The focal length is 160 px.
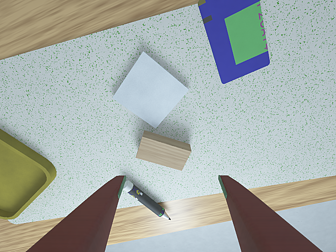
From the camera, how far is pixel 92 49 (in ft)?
0.567

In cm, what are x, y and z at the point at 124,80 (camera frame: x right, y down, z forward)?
(-4.9, -5.2, 18.1)

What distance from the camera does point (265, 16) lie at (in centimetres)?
15.8

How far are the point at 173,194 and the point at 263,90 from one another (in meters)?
0.201

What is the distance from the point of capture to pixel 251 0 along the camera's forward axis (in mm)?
152

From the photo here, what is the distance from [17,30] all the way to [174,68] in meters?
0.167

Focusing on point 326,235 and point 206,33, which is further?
point 326,235

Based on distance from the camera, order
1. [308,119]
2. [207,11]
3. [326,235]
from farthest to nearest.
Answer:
[326,235], [308,119], [207,11]

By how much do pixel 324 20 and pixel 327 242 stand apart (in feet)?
6.642

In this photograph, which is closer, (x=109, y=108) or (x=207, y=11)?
(x=207, y=11)

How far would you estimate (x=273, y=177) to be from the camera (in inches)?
9.72

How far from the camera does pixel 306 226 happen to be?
4.188 ft

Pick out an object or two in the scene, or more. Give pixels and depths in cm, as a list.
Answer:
- marker (145, 200): 25.3 cm
- card (235, 36): 16.5 cm
- block (163, 151): 20.7 cm
- tile (149, 91): 18.6 cm

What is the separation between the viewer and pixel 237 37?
0.541ft

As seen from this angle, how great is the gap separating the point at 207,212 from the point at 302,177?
160 mm

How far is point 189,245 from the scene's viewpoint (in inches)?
55.68

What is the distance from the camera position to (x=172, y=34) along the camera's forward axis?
0.165 m

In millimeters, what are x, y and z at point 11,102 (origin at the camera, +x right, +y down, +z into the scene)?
(-194, -29, 200)
